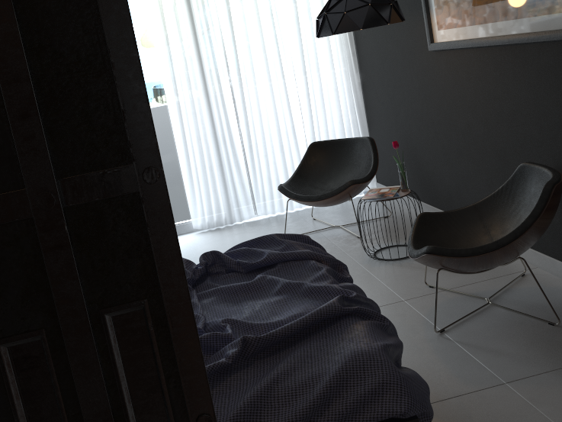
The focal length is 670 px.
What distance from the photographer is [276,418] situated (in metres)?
2.18

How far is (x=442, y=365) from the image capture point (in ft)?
10.5

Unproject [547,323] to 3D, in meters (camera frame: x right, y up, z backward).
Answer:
(1.31, -0.55, -3.44)

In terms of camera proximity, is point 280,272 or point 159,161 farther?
point 280,272

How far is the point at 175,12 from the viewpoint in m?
5.88

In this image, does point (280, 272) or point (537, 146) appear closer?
point (280, 272)

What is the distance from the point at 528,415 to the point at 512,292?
1231mm

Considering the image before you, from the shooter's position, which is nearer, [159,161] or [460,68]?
[159,161]

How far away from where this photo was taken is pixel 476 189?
15.4 ft

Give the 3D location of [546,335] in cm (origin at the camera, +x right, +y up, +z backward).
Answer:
(126, -59, -332)

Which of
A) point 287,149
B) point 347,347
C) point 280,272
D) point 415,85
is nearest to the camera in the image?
point 347,347

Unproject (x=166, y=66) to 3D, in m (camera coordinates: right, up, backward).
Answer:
(-1.04, 1.31, -6.04)

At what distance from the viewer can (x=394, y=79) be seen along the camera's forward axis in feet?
18.5

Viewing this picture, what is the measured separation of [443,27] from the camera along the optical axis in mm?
4577

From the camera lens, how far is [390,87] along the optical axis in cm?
576

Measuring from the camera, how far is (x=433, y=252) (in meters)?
3.39

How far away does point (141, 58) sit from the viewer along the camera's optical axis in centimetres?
605

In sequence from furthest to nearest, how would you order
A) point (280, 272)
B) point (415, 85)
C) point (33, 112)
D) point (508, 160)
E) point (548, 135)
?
1. point (415, 85)
2. point (508, 160)
3. point (548, 135)
4. point (280, 272)
5. point (33, 112)

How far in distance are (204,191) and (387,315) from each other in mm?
2910

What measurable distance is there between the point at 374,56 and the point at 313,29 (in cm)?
69

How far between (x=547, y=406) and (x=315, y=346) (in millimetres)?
1026

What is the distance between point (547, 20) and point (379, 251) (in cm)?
203

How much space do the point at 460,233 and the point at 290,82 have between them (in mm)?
2852
